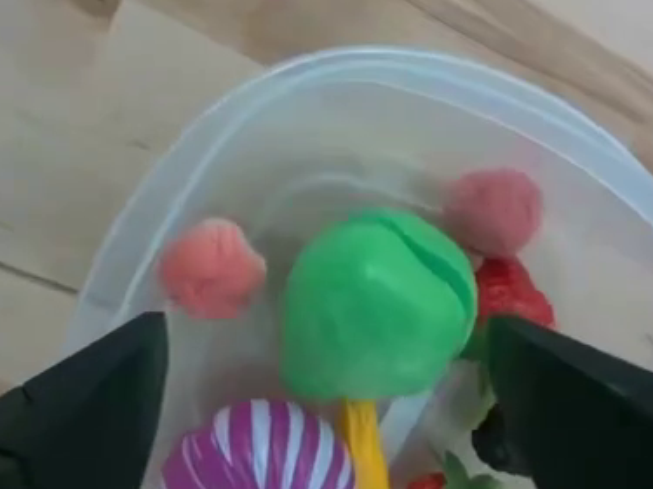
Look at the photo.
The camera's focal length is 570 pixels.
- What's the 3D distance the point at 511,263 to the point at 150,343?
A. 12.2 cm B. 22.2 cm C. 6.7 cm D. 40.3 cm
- A
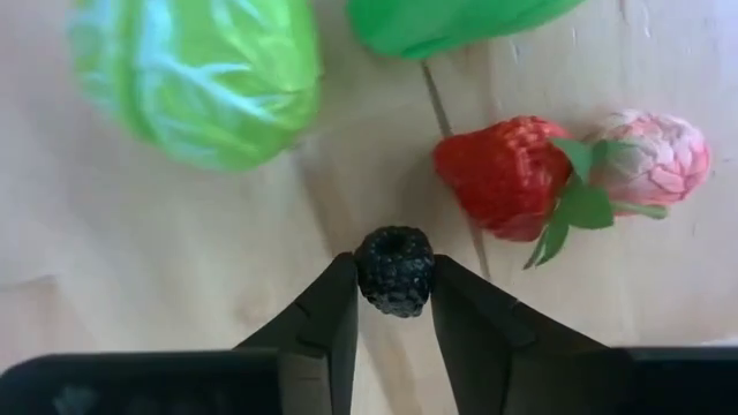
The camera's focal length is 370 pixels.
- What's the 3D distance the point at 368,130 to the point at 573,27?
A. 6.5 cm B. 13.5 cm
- A
